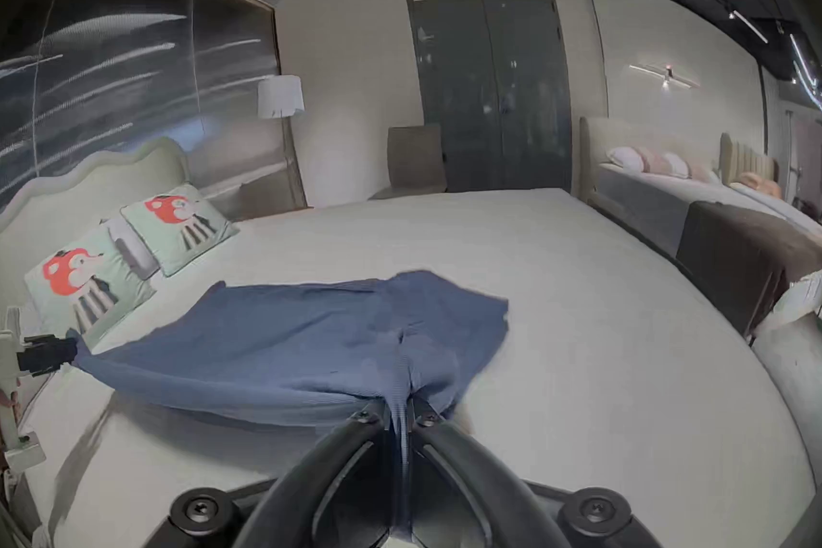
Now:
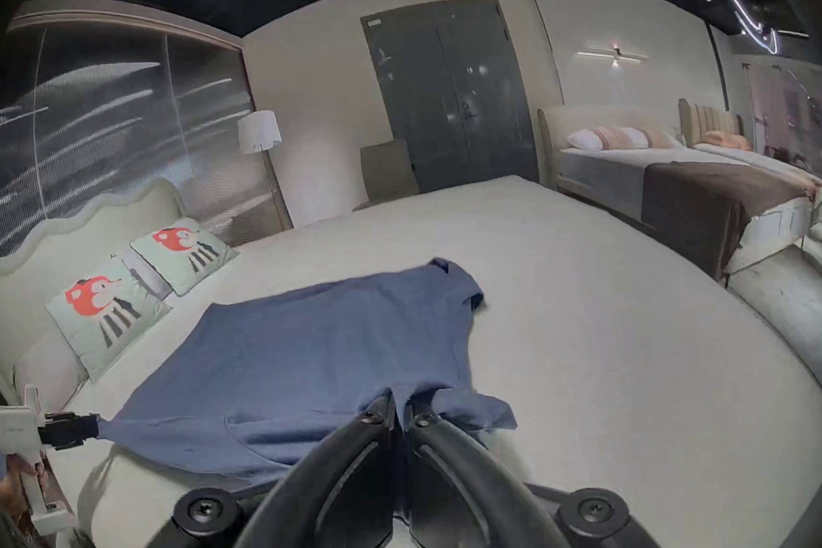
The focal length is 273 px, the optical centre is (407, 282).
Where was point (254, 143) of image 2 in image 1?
[274, 108]
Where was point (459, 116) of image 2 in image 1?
[496, 109]
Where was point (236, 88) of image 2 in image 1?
[264, 50]
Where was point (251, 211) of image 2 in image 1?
[262, 179]
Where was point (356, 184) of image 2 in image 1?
[379, 166]
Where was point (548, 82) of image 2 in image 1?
[594, 89]
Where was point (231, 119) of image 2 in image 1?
[253, 81]
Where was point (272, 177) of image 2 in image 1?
[290, 146]
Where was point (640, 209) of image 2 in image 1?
[677, 246]
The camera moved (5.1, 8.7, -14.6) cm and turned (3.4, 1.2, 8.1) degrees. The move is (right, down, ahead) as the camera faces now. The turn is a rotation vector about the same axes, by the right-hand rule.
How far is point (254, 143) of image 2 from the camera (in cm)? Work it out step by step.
Same point in image 1: (274, 108)
Lens distortion: too large to triangulate
Depth ≈ 184.3 cm
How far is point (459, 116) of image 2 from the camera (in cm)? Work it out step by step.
Same point in image 1: (496, 109)
Lens distortion: too large to triangulate
Depth ≈ 238.9 cm
